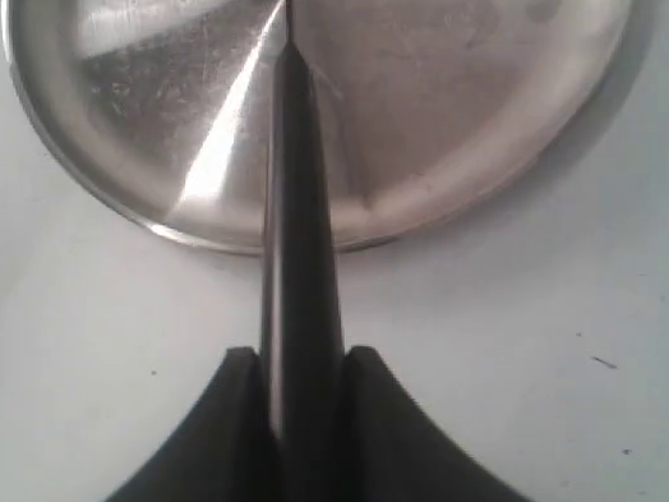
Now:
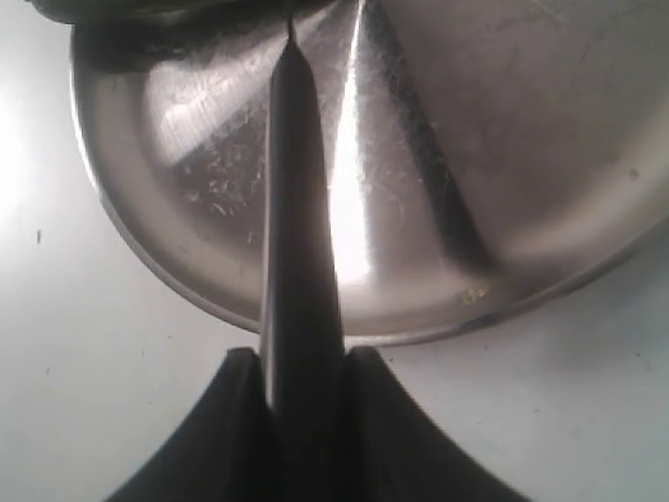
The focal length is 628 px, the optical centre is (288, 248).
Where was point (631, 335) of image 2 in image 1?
[402, 300]
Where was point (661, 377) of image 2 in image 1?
[410, 332]
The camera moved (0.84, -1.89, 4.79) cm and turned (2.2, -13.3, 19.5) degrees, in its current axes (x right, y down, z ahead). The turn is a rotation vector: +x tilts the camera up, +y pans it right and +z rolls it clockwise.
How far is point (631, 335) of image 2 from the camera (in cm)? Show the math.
Same point in image 1: (402, 300)
Lens distortion: small
With the camera's turn undone = (402, 300) rotated by (-2.2, 13.3, -19.5) degrees = (576, 259)
Parallax in y = 259 - 335 = -76 px
Pixels from centre = 259 - 248 = 11 px
Depth = (focal length * move down - pixels from centre * move ahead) / parallax = (628 * (-1.89) - 11 * 4.79) / (-76) = (-1186.92 - 52.69) / (-76) = -1239.61 / (-76) = 16.3 cm
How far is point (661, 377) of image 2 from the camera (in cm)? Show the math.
Same point in image 1: (410, 332)
Lens distortion: small
With the camera's turn undone = (410, 332) rotated by (-2.2, 13.3, -19.5) degrees = (598, 288)
Parallax in y = 288 - 377 = -89 px
Pixels from centre = 288 - 248 = 40 px
Depth = (focal length * move down - pixels from centre * move ahead) / parallax = (628 * (-1.89) - 40 * 4.79) / (-89) = (-1186.92 - 191.6) / (-89) = -1378.52 / (-89) = 15.5 cm
